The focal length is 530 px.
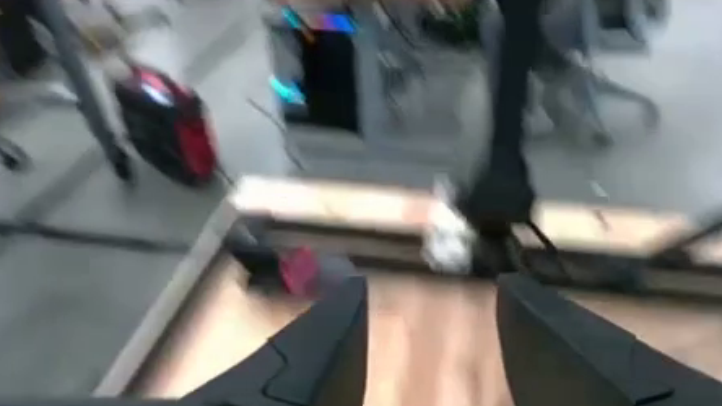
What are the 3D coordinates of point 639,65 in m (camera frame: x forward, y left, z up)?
(2.993, -1.620, 0.798)

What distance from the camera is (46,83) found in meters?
3.171

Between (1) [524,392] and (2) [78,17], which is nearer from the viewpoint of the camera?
(1) [524,392]

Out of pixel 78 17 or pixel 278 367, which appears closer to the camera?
pixel 278 367

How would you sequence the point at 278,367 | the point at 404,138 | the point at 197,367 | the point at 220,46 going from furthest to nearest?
1. the point at 220,46
2. the point at 404,138
3. the point at 197,367
4. the point at 278,367

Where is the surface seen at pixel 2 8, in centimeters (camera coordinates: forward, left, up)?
(304.8, 203.6, 110.5)

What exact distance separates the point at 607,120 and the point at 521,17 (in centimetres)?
226.5

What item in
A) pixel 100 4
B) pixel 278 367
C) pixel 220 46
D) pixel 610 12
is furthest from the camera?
pixel 100 4

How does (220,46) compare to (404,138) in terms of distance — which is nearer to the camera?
(404,138)

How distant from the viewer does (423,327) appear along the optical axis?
0.625 meters

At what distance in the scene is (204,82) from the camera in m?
3.134

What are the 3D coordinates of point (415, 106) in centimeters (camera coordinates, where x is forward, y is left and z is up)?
(272.6, -28.4, 50.0)

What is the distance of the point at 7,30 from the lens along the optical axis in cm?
309.3

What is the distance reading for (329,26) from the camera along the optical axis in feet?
7.350

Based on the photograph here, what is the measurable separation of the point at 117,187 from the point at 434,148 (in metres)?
1.391

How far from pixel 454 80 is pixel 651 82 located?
107.1 cm

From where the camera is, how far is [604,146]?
7.699ft

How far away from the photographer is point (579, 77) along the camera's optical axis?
253.2 cm

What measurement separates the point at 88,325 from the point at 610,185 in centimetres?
197.0

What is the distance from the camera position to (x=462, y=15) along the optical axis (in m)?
3.110

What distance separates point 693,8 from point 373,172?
304.6 centimetres

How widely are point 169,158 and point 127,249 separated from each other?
18.06 inches

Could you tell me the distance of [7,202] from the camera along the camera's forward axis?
223.2cm
